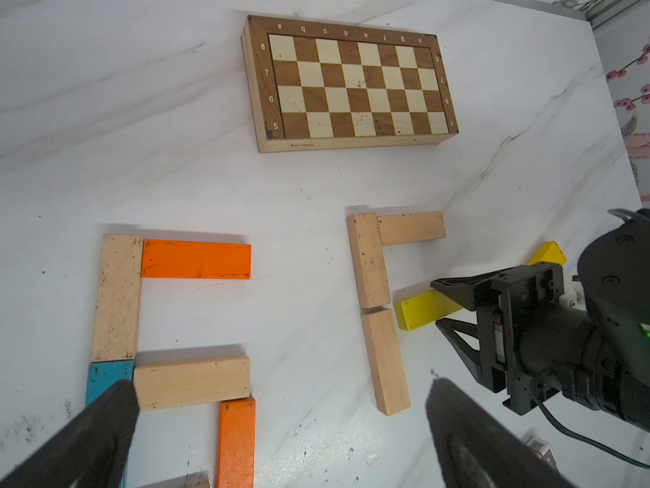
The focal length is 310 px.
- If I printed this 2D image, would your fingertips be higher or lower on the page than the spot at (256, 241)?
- In the 2D image, the fingertips appear lower than the spot at (256, 241).
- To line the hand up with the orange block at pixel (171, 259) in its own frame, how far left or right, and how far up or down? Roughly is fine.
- To line the gripper up with the orange block at pixel (171, 259) in its own frame, it should move 9cm left and 5cm down.
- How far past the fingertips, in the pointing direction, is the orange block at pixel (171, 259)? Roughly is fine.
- I'd say 15cm.
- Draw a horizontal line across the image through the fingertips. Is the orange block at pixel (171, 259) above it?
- Yes.
